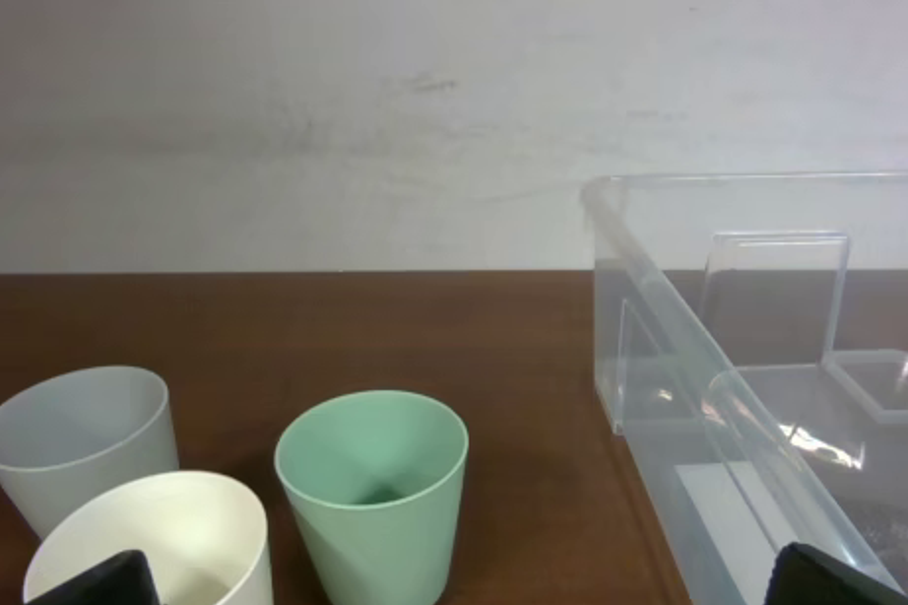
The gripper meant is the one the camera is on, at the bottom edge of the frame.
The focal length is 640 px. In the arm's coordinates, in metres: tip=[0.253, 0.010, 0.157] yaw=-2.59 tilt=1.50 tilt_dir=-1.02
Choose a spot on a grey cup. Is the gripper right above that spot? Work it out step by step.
Grey cup: pixel (77, 438)
Where the gripper would land: below the picture
Offset right in the picture ≈ -0.198 m
Offset up in the picture ≈ 0.188 m
Picture right, in the arm's axes = (cos(yaw), sin(yaw)) = (cos(-2.59), sin(-2.59)) = (-0.852, -0.524)
Picture up, in the arm's axes = (-sin(yaw), cos(yaw)) = (0.524, -0.852)
Move = offset right × picture right + offset up × picture up = -0.198 × (-0.852, -0.524) + 0.188 × (0.524, -0.852) = (0.267, -0.056) m
New position = tip + move = (0.253, 0.010) + (0.267, -0.056) = (0.520, -0.046) m
Length of the move = √(0.267² + (-0.056)²) = 0.273 m
Lined up (within 0.02 m)? 0.273 ≥ 0.02, so no
